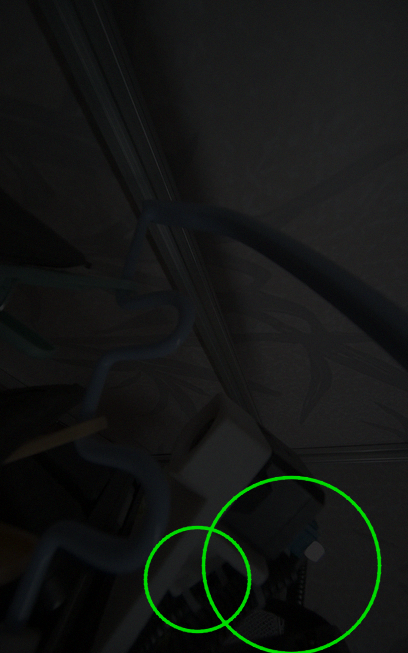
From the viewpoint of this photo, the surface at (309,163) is 0.203m away.
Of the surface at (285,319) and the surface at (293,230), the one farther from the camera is the surface at (285,319).
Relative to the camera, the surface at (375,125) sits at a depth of 0.184m.
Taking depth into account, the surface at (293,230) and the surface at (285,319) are 0.125m apart.
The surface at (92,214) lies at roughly 0.241m from the camera.
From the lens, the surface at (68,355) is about 0.407m away.
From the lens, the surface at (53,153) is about 0.205m away.
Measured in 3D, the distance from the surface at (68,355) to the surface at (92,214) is 0.265m.
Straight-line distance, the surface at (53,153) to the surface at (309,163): 0.214m.
